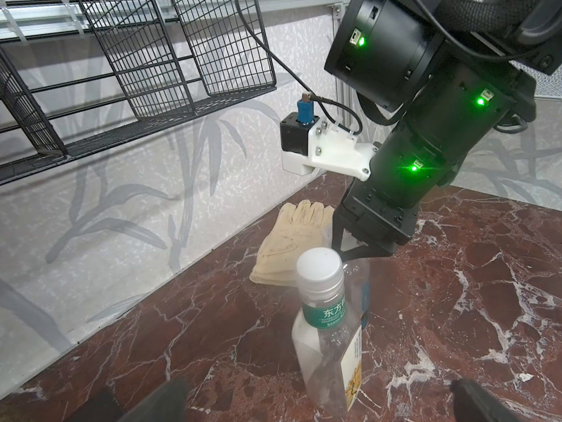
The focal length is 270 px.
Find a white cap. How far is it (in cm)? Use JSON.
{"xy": [320, 266], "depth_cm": 22.2}
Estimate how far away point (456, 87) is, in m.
0.177
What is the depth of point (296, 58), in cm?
66.3
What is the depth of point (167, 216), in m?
0.534
